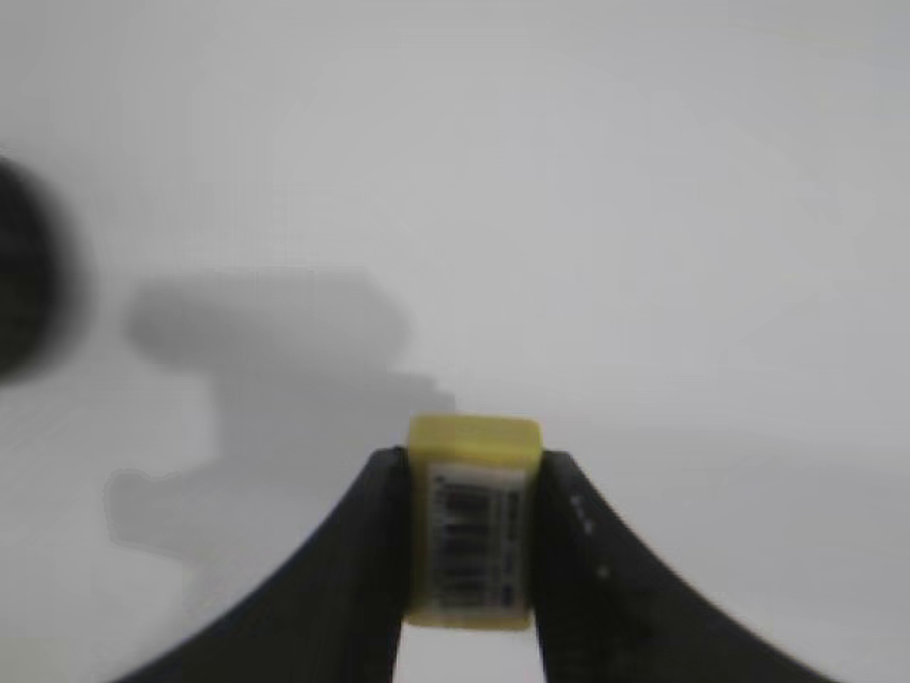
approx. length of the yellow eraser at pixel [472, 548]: 3.4 centimetres.
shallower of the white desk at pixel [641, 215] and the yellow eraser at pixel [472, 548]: The yellow eraser.
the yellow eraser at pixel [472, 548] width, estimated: 1.8 centimetres.
